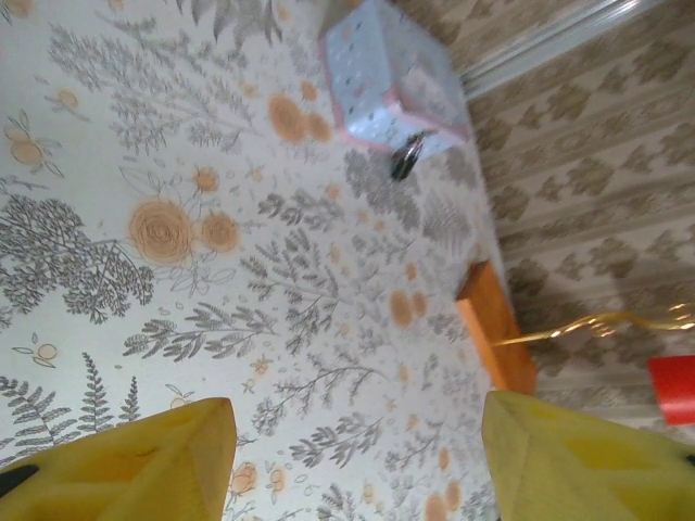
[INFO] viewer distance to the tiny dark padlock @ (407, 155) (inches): 19.3
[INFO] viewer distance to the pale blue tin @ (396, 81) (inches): 16.0
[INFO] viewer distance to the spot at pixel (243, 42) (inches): 14.3
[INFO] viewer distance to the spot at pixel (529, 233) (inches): 29.8
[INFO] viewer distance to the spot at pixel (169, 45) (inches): 11.9
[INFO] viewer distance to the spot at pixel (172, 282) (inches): 10.2
